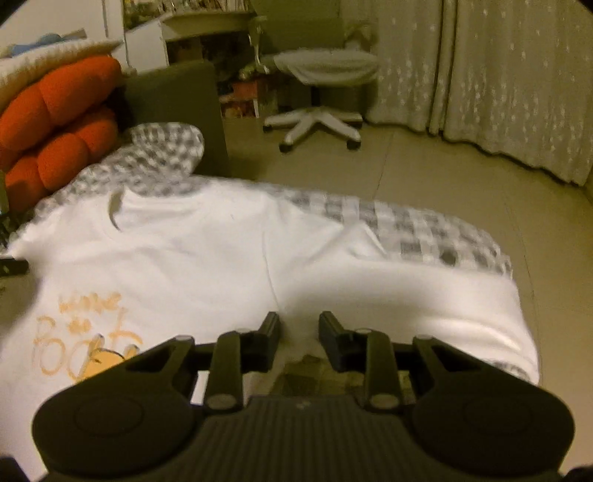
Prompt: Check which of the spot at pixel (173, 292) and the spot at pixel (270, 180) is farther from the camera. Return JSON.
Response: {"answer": "spot at pixel (270, 180)"}

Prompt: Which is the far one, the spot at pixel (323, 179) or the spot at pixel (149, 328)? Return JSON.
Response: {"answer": "spot at pixel (323, 179)"}

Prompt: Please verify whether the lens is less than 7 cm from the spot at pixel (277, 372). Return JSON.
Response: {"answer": false}

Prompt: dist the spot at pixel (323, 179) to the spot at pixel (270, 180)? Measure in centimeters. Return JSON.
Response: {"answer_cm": 21.8}

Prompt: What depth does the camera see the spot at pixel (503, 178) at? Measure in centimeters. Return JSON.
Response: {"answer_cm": 114.9}

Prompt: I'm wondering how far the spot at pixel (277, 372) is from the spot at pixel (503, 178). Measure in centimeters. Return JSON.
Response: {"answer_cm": 155.2}

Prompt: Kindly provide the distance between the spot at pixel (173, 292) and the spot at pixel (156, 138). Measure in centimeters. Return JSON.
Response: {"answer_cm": 46.8}

